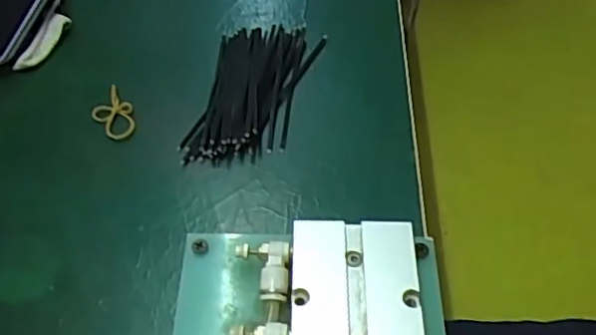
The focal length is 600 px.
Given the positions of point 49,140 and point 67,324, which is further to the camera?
point 49,140

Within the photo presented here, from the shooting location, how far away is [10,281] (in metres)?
0.301

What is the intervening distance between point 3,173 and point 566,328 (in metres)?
0.445

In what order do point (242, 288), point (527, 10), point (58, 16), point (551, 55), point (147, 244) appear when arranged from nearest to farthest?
point (242, 288)
point (147, 244)
point (58, 16)
point (551, 55)
point (527, 10)

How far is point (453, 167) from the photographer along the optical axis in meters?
1.281

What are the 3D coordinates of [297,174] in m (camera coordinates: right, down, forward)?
(0.000, 0.004, 0.332)

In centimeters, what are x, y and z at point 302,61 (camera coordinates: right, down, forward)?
(0.3, -6.7, 38.1)

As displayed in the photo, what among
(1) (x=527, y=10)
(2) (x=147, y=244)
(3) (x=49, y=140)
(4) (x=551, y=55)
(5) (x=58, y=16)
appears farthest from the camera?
(1) (x=527, y=10)

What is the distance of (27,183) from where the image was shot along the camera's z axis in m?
0.334

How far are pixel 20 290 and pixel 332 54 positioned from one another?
0.739ft

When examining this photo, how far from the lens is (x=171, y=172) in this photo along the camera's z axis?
1.103ft

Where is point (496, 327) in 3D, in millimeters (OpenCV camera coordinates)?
(170, 137, 517)

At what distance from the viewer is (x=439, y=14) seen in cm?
147.7

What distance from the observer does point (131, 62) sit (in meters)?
0.381

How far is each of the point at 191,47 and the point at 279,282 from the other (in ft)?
0.608

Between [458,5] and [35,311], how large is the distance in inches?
54.98

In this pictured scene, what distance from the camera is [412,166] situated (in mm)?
338

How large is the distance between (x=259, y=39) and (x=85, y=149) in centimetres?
12.8

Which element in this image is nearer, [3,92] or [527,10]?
[3,92]

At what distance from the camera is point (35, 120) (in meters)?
0.358

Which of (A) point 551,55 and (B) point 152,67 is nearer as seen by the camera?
(B) point 152,67

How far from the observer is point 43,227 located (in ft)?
1.045

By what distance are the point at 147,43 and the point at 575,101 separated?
52.54 inches
